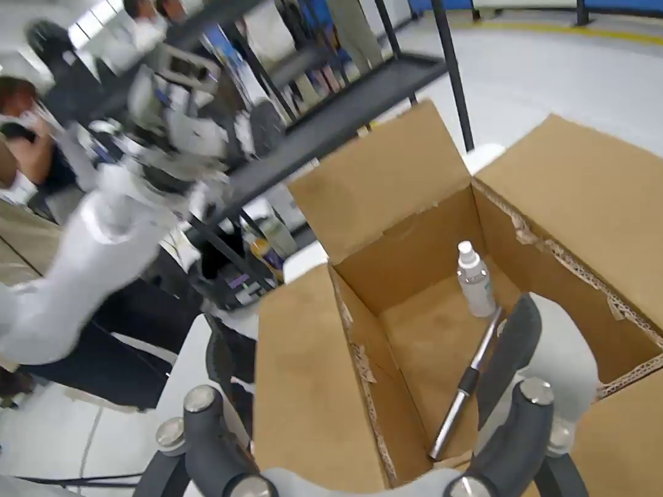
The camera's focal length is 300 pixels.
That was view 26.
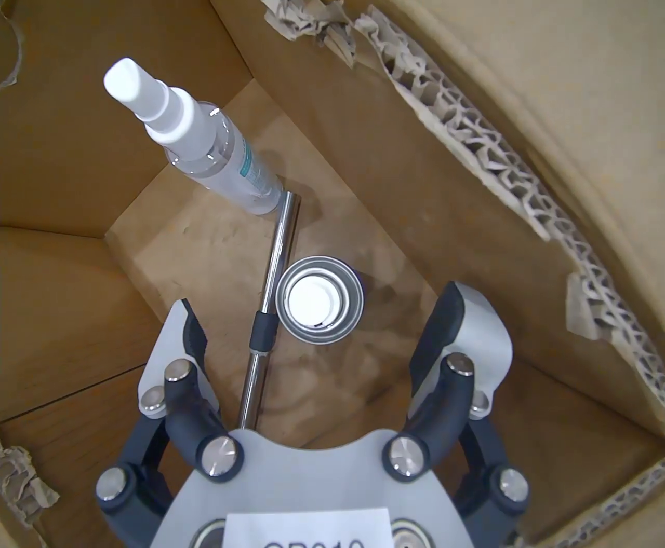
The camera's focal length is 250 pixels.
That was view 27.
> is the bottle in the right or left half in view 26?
right
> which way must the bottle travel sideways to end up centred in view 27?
right
